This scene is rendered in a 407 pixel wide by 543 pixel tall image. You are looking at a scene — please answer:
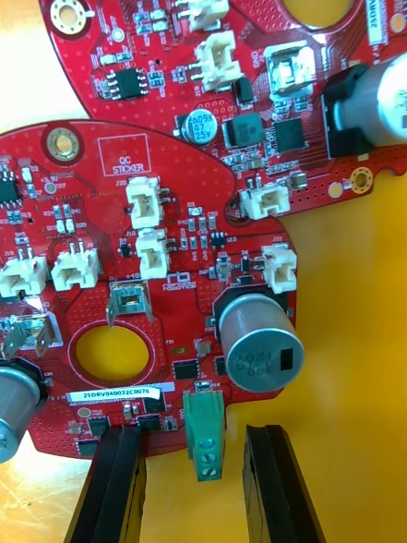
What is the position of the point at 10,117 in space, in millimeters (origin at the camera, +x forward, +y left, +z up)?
(79, 43, 34)

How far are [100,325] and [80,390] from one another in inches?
0.81

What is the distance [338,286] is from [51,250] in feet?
0.239

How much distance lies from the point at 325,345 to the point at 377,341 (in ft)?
0.049

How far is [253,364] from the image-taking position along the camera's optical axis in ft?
0.262

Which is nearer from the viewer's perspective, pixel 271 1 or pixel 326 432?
pixel 271 1

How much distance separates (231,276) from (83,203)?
0.123 ft

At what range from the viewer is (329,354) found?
10.3cm

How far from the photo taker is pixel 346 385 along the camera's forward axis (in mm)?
106

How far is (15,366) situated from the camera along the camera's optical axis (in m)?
0.092

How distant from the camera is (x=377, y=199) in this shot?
9.2 centimetres

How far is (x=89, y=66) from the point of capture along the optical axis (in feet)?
0.231

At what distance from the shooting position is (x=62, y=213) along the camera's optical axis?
78 millimetres

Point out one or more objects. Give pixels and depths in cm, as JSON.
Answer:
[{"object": "red circuit board", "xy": [123, 257], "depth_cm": 8.3}]

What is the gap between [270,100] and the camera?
0.255 ft

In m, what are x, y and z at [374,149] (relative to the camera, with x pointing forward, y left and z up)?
(0.079, -0.037, 0.027)

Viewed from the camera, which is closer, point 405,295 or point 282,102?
point 282,102

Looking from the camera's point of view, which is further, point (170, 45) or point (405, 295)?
point (405, 295)
